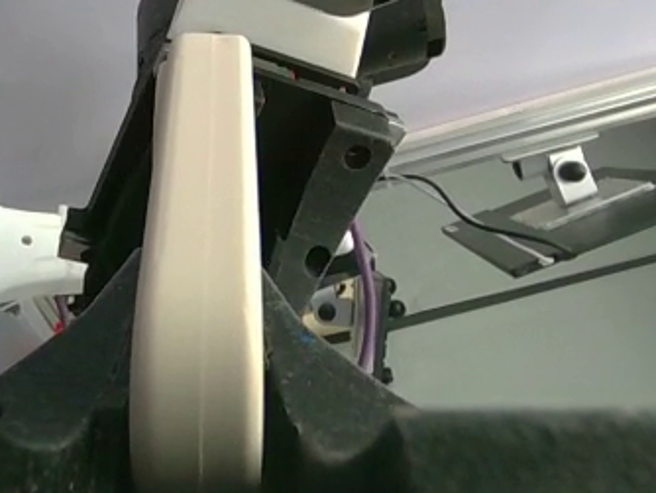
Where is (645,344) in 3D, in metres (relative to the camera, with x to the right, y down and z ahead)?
(1.131, 0.345, 3.022)

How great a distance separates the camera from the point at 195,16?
0.681ft

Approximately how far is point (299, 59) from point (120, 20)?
51.1 centimetres

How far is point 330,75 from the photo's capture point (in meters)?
0.226

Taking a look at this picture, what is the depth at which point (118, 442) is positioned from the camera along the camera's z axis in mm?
73

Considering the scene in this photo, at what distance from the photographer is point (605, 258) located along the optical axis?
3261 millimetres

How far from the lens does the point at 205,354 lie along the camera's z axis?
71mm

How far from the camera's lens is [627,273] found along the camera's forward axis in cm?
321.2

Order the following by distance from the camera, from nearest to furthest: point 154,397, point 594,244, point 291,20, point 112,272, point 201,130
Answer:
point 154,397 < point 201,130 < point 291,20 < point 112,272 < point 594,244

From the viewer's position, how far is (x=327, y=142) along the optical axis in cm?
21.5

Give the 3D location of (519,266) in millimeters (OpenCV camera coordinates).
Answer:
(164, 15, 710)

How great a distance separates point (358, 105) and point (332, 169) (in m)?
0.022

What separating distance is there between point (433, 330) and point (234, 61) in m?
3.096

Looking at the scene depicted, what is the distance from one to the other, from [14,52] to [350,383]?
27.13 inches

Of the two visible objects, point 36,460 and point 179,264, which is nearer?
point 36,460

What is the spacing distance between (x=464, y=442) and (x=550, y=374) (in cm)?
309.0

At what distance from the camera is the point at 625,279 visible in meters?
3.195

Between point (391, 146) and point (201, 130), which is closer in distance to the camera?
point (201, 130)

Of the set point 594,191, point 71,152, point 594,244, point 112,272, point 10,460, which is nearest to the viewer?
point 10,460

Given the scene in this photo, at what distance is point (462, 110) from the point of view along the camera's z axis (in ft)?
2.728

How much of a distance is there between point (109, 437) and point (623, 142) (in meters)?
3.800

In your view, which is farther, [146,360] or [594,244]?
[594,244]

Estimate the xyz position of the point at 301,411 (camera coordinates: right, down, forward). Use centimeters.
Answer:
(-0.3, 1.6, 7.7)
